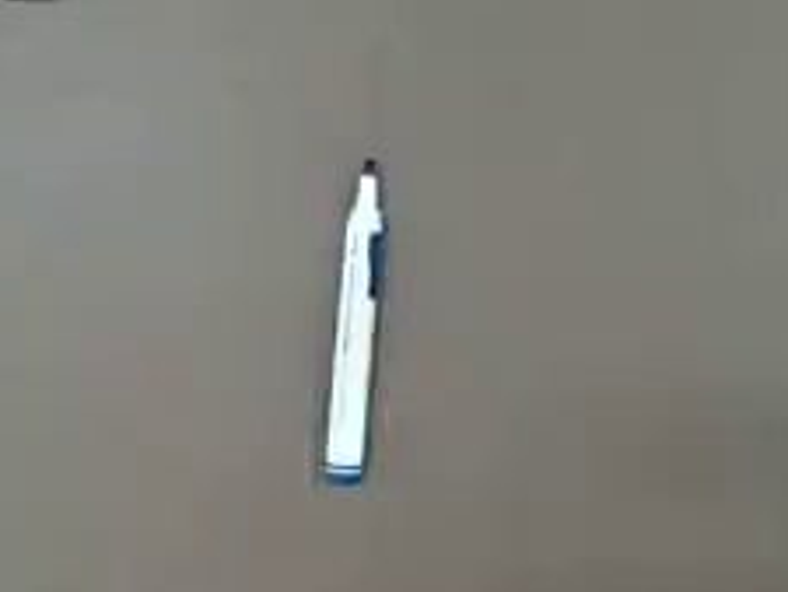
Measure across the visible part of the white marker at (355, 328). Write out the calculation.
Real size: about 13.5 cm
Edge pixels: (342, 481), (370, 163)
Apparent size = sqrt((370 - 342)^2 + (481 - 163)^2) = 319 px
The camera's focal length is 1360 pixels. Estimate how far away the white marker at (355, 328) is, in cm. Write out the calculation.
Distance = focal length * real size / apparent size = 1360 * 13.5 / 319 = 57.6 cm
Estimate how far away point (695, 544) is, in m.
0.589
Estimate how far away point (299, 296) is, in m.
0.584
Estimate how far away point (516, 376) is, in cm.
58.4
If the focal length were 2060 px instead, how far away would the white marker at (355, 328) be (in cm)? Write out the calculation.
Distance = focal length * real size / apparent size = 2060 * 13.5 / 319 = 87.2 cm
